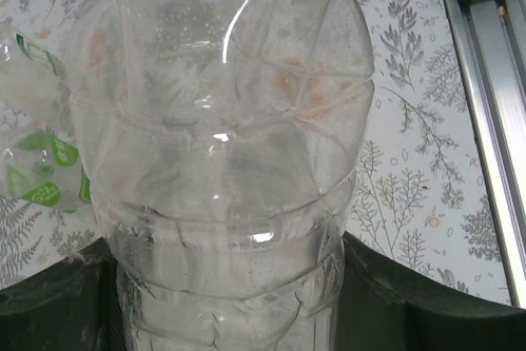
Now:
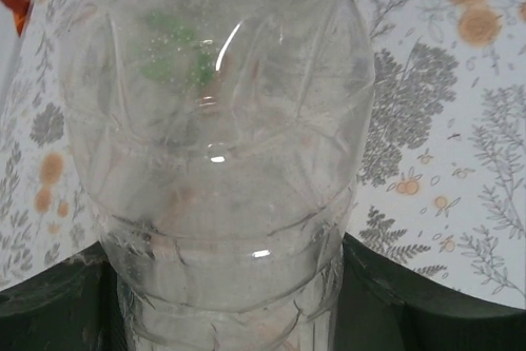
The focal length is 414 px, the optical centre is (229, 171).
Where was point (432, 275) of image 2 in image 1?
hidden
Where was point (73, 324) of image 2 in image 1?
on the gripper
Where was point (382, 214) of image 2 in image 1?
hidden
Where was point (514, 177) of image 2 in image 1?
[373, 221]
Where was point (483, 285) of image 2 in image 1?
hidden
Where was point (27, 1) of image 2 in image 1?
out of view
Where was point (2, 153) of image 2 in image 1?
out of view
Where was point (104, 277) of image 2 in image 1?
on the gripper
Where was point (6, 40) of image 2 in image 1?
out of view
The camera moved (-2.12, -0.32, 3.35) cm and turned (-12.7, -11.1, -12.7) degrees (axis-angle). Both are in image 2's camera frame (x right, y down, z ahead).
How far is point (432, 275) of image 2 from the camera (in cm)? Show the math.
Same point in image 1: hidden, so can't triangulate
Depth: about 31.6 cm
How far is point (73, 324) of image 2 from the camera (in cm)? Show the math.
Same point in image 1: it moves with the camera, so can't triangulate
Depth: about 7.8 cm
